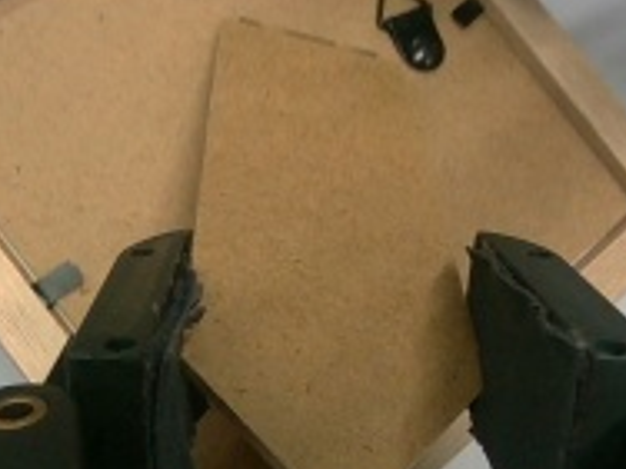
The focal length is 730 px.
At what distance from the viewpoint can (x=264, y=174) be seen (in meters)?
0.099

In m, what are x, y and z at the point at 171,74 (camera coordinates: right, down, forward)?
(-0.024, -0.027, 0.121)

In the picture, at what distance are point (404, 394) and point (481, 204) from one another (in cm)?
5.7

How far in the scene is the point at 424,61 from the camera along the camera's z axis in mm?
138

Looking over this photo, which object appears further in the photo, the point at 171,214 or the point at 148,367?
the point at 171,214

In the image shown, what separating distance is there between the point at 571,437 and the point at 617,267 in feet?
0.250

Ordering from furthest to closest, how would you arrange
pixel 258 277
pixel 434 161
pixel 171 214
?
pixel 434 161, pixel 171 214, pixel 258 277

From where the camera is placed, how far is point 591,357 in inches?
2.65

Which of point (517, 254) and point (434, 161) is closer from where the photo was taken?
point (517, 254)

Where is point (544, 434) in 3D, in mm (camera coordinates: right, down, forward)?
(23, 20, 74)

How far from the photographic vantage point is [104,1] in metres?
0.121

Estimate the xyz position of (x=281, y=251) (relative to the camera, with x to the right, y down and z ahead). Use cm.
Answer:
(-0.4, 0.2, 9.1)

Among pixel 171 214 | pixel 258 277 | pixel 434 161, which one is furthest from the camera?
pixel 434 161

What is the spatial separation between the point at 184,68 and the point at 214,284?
0.050 m

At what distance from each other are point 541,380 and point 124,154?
0.235 feet

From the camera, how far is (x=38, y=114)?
112 mm

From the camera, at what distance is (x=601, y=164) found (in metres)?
0.145

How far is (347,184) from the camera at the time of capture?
0.102 meters

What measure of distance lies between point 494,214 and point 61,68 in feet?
0.260

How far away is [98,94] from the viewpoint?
0.116m

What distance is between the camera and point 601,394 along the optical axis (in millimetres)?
68

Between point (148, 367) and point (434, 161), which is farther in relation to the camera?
point (434, 161)
